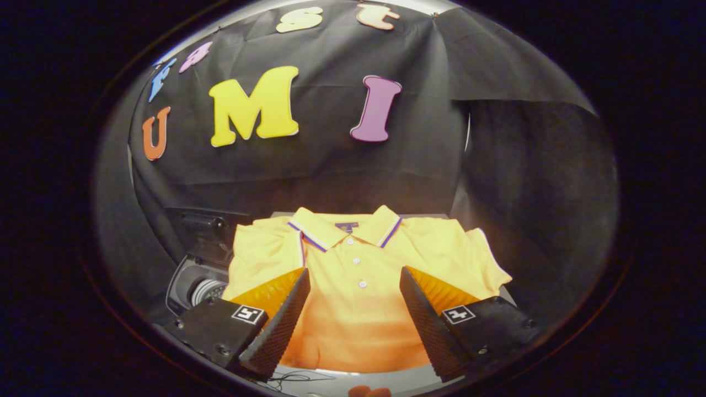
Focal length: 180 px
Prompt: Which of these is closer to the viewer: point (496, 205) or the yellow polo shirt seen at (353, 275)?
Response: the yellow polo shirt seen at (353, 275)

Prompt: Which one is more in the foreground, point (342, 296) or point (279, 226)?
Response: point (342, 296)

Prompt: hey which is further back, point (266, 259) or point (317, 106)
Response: point (317, 106)

